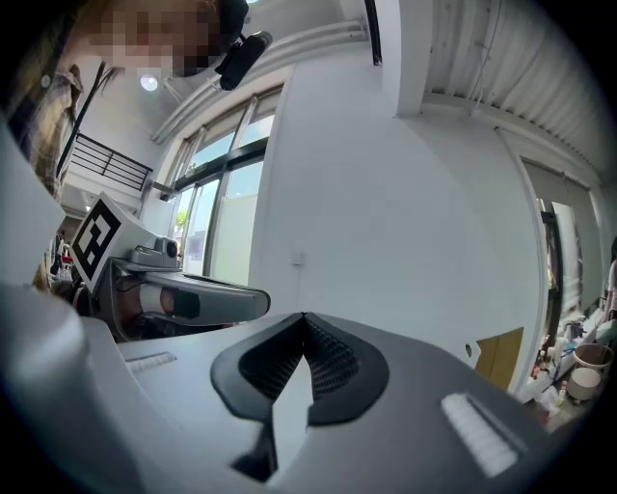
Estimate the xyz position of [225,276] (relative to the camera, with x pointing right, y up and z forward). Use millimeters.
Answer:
(-964, -400, 1578)

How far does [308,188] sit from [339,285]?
0.693 meters

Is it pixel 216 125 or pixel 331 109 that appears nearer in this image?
pixel 331 109

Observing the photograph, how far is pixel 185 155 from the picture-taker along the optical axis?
2.801 metres

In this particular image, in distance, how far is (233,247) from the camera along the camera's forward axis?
1.597m

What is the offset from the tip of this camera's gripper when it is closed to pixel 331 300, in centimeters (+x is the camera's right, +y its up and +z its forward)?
(15.3, -29.7, 73.7)

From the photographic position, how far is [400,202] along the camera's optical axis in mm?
816

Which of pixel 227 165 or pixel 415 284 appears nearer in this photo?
pixel 415 284

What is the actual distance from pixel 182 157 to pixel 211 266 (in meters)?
3.516

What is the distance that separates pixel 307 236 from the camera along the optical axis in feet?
3.162

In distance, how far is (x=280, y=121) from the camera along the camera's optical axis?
128.5cm

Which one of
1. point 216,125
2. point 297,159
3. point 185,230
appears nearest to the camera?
point 297,159

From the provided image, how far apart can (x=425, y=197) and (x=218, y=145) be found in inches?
125.88

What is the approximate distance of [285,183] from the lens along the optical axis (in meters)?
1.095

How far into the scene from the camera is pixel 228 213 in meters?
1.727

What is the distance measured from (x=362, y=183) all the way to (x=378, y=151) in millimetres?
307

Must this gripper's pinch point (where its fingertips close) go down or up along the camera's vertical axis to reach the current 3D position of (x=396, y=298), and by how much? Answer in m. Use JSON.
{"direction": "down", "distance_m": 0.267}

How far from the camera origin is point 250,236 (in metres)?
1.530

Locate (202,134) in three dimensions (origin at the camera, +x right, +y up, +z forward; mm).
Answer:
(-2484, 2581, 2586)

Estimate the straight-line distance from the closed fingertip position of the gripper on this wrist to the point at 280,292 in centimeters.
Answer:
90.9

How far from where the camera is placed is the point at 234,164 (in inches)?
71.73

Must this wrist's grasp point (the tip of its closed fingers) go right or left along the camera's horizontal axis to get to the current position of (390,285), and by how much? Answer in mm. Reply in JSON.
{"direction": "right", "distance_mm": 487}

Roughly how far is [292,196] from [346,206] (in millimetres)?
403

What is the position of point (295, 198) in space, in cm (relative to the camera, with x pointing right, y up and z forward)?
(-8.4, 32.3, 104.3)

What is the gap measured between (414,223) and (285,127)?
4.641 ft

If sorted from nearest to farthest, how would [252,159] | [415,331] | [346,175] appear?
[415,331]
[346,175]
[252,159]

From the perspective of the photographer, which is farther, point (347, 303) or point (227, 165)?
point (227, 165)
